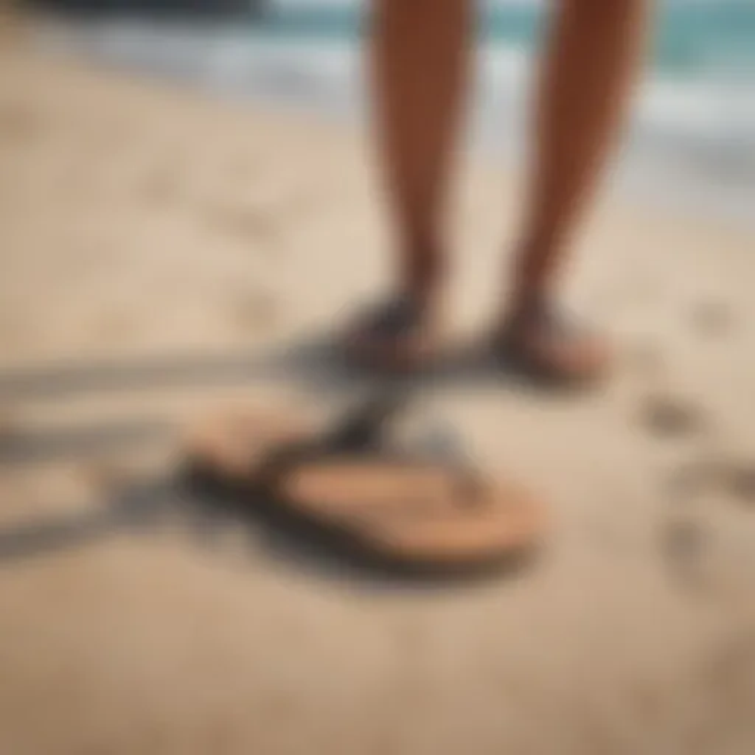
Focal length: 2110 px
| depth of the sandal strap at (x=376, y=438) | 1.5 m |
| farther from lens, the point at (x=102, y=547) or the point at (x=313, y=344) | the point at (x=313, y=344) |
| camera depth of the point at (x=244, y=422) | 1.5 m |
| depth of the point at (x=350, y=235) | 2.0 m |
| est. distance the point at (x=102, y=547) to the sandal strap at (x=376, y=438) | 0.2 m |
